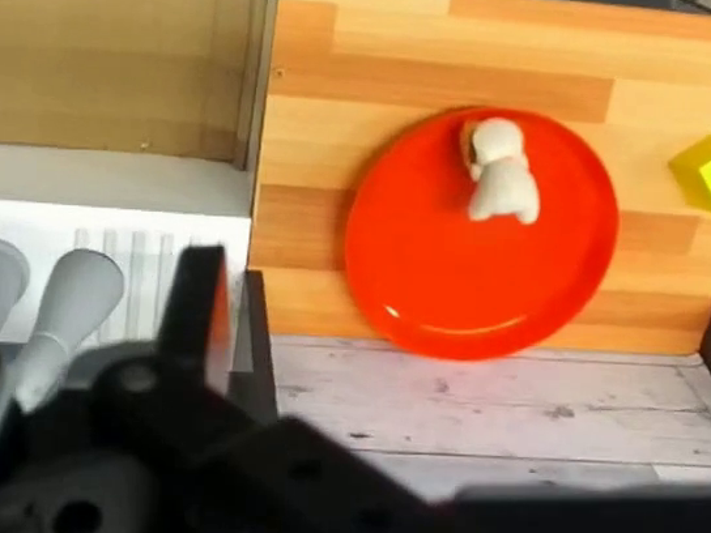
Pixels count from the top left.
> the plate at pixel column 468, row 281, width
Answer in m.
0.185 metres
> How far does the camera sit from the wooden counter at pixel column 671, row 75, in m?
Close to 0.650 metres.
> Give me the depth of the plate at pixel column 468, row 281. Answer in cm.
Its depth is about 65.5 centimetres.
